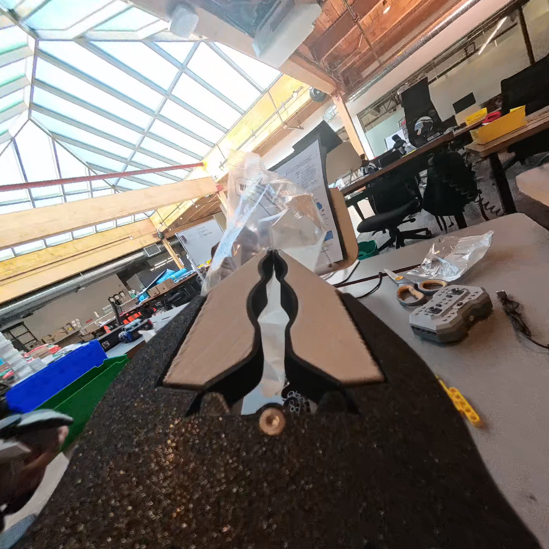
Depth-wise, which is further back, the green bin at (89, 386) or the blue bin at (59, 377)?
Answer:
blue bin
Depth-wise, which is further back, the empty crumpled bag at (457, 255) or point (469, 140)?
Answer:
point (469, 140)
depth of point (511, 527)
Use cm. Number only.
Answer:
4.1
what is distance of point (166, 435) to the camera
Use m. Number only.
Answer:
0.049
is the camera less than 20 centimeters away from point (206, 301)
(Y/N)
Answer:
Y
